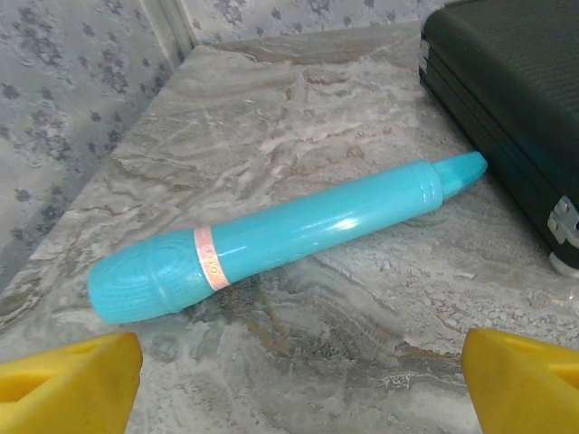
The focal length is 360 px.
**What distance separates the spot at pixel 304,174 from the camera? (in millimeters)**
Roughly 266 millimetres

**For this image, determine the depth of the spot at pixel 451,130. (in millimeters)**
Roughly 264 millimetres

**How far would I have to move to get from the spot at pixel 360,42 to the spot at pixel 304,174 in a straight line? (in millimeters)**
Roughly 206 millimetres

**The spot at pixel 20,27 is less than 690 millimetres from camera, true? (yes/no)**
Yes

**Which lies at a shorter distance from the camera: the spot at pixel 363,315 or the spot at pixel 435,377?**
The spot at pixel 435,377

